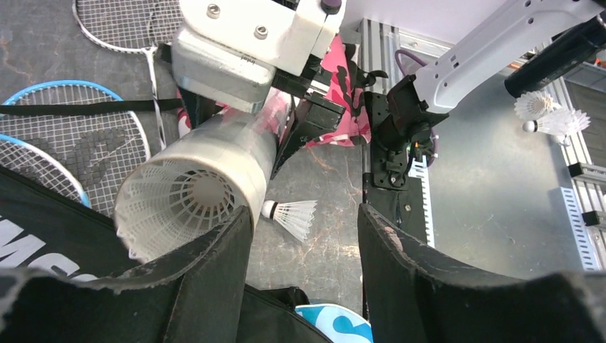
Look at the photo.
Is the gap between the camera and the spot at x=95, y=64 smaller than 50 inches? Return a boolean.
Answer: true
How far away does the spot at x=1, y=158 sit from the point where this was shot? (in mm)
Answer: 384 millimetres
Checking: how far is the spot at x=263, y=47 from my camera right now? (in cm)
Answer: 12.5 centimetres
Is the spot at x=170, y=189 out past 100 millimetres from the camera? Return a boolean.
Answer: true
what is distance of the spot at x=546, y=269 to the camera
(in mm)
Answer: 575 millimetres
